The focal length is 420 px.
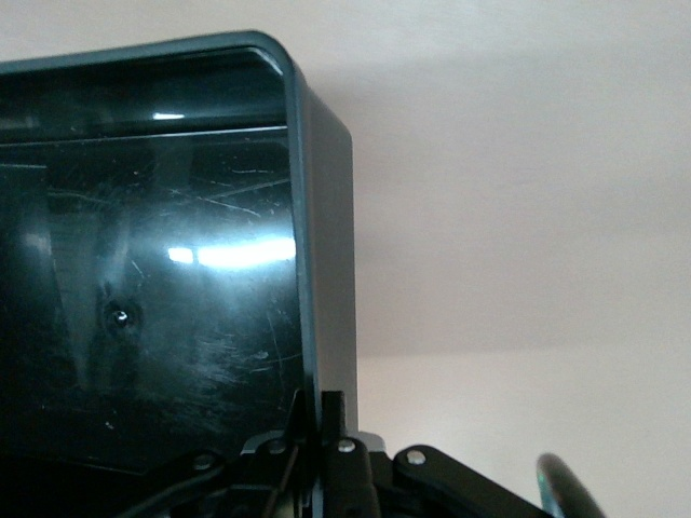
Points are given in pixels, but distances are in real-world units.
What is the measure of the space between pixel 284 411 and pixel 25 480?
0.638ft

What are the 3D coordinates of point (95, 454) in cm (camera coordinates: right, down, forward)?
(-17.8, 13.7, 29.1)

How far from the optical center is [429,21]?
28.9 centimetres

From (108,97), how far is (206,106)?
0.124ft

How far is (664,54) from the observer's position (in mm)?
298

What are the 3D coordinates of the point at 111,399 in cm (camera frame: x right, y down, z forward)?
(-15.8, 9.3, 27.7)

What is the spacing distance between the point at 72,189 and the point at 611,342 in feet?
1.529

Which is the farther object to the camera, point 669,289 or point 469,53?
point 669,289

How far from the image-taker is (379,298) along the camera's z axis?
1.259 ft

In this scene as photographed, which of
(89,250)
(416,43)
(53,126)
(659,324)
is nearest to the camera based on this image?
(53,126)

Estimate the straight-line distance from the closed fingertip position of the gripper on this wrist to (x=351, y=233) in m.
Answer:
0.082

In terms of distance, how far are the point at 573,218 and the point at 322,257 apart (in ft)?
0.964

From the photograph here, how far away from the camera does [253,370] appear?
0.248 metres

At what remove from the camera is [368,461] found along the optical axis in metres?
0.111

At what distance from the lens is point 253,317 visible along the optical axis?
240mm

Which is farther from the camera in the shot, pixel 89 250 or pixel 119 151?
pixel 89 250

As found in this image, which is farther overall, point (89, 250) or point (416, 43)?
point (416, 43)

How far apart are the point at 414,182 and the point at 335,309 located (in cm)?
20.6

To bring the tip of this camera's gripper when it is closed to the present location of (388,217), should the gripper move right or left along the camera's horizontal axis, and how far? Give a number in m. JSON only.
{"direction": "right", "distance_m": 0.044}

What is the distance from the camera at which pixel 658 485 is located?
494mm

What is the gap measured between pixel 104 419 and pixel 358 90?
0.962ft

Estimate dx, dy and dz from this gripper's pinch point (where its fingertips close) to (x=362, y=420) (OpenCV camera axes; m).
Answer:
(0.026, 0.112, 0.285)

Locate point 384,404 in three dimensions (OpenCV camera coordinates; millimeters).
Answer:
(39, 151, 439)

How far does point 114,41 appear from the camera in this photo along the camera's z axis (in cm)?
29.5

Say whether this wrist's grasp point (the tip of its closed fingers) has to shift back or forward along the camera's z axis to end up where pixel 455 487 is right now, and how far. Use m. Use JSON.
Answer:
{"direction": "back", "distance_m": 0.067}

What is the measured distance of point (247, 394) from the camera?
0.829 feet

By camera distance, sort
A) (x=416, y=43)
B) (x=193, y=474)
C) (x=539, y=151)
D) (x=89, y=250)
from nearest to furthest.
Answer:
(x=193, y=474) < (x=89, y=250) < (x=416, y=43) < (x=539, y=151)
